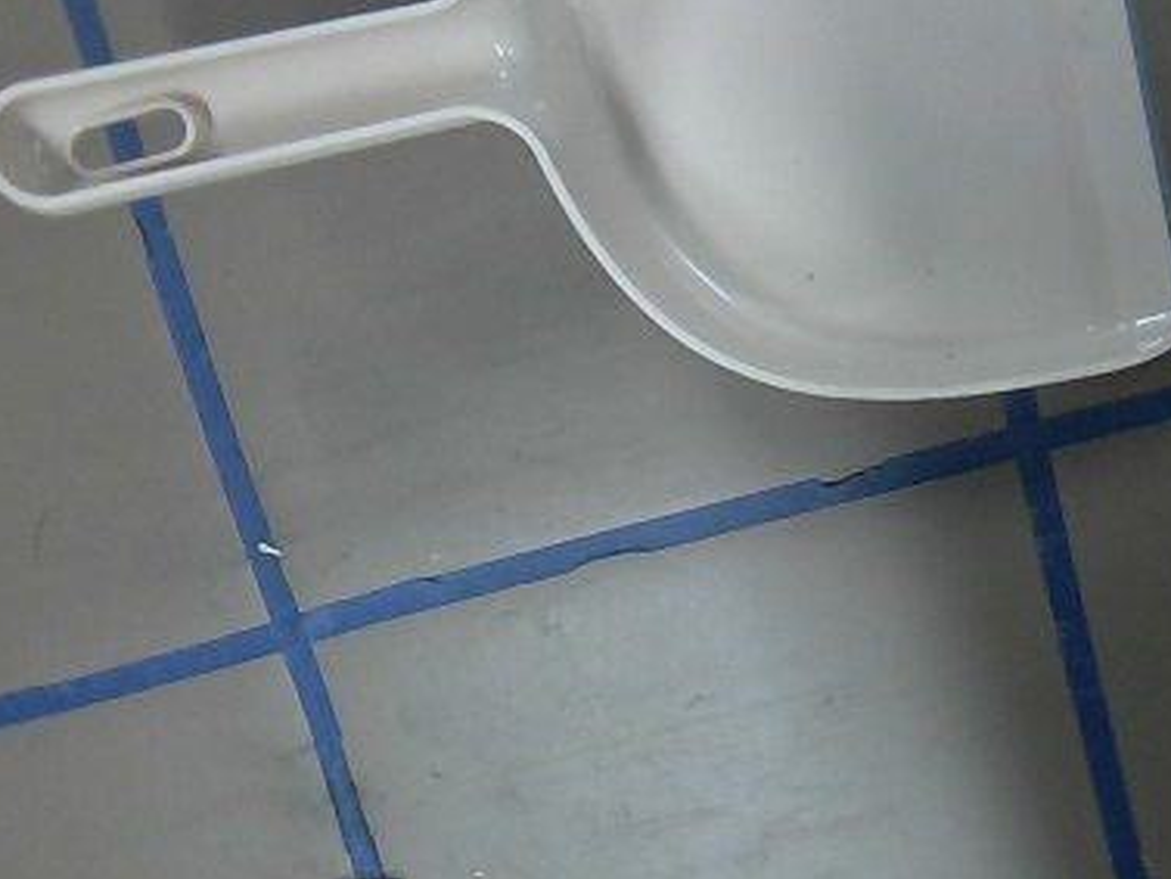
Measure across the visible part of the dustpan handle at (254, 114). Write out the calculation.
True size ≈ 3.0 cm
Opposite edges: (239, 42), (266, 170)
Apparent size = sqrt((266 - 239)^2 + (170 - 42)^2) = 131 px
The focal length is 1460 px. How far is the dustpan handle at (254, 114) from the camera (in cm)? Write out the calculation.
Depth = focal length * true size / apparent size = 1460 * 3.0 / 131 = 33.4 cm
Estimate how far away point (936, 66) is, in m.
0.410
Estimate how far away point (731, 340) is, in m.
0.404
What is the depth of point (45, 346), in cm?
44.7
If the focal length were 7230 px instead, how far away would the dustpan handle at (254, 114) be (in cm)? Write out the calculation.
Depth = focal length * true size / apparent size = 7230 * 3.0 / 131 = 165.6 cm
